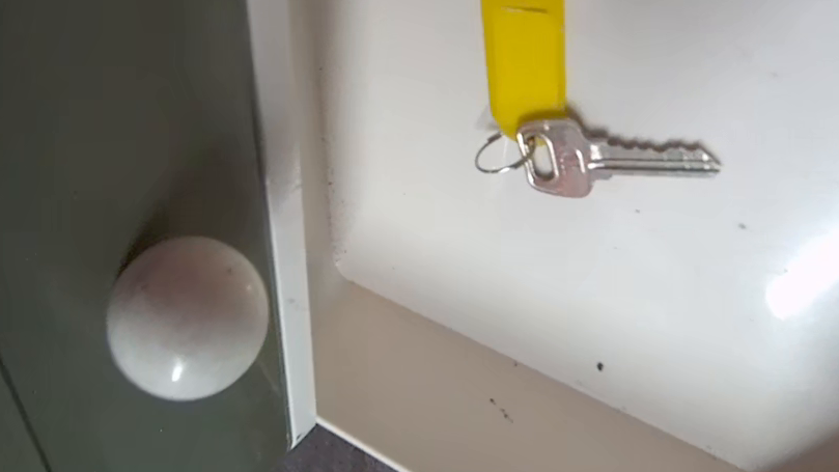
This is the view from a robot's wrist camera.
Operator: Hey, quick question: would the white knob be narrow enough for the gripper if the fingers open to 5 cm?
Robot: Yes
Operator: Holding the camera still, in which sideways direction must the white knob be moved to be centred in the image?
Robot: Right
